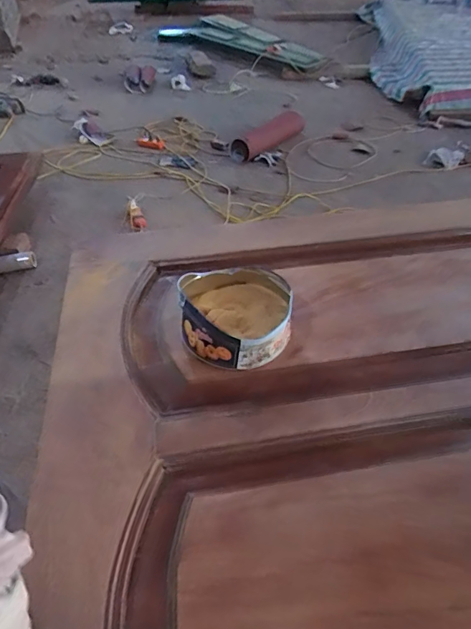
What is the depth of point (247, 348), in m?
0.552
